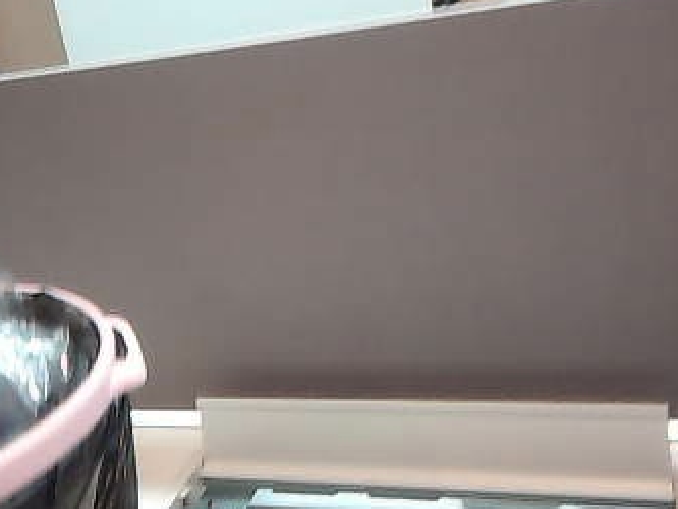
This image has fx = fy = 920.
What distance separates the spot at pixel <27, 239> from the camera?
A) 166.7 centimeters
B) 82.8 centimeters
Answer: B
More than 200 centimeters between the camera and the grey-brown partition at <444, 208>?
A) Yes
B) No
Answer: B
Range to the spot at pixel <178, 174>?
A) 162.3 centimeters
B) 76.2 centimeters
Answer: B
Work out how far the spot at pixel <528, 243> is from the camera's viewpoint.
A) 167.8 centimeters
B) 109.3 centimeters
C) 71.2 centimeters
D) 257.6 centimeters
Answer: C
